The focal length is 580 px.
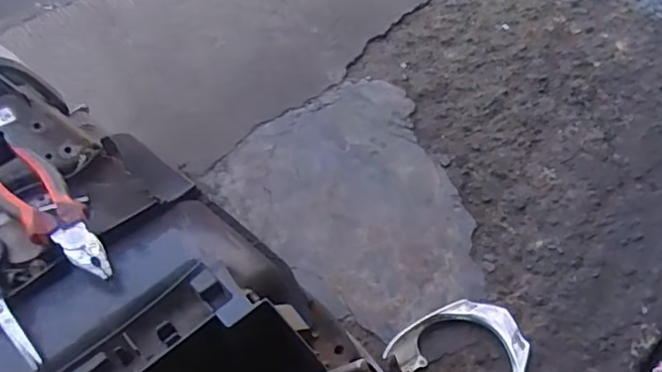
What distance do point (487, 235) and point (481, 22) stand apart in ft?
2.676

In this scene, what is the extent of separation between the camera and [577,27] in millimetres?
1760

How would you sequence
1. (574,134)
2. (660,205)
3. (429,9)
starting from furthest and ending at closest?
(429,9), (574,134), (660,205)

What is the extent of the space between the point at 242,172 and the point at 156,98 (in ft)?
1.678

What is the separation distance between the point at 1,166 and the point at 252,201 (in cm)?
86.9

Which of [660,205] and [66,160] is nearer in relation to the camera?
[66,160]

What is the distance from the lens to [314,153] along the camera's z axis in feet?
4.971

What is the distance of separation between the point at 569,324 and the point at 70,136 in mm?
1017

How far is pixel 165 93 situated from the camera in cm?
181.4

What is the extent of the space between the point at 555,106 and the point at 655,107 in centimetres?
26.6

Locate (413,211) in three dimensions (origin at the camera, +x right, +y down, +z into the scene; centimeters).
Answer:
(20.4, 6.3, 140.1)

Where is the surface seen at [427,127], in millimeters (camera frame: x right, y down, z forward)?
(267, -161, 1574)

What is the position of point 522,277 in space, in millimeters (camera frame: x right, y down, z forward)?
(432, 206, 1261)

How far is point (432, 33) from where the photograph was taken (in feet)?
5.951

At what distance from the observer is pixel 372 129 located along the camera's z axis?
1.562 metres

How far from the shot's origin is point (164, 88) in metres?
1.818

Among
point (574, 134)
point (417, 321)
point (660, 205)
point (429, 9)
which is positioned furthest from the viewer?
point (429, 9)

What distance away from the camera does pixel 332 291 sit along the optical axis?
51.33 inches

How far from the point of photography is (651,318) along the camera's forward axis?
1145mm

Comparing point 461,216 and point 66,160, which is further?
point 461,216

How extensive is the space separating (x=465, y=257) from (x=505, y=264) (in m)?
0.091

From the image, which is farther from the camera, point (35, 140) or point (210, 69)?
point (210, 69)

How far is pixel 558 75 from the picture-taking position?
165.7 cm
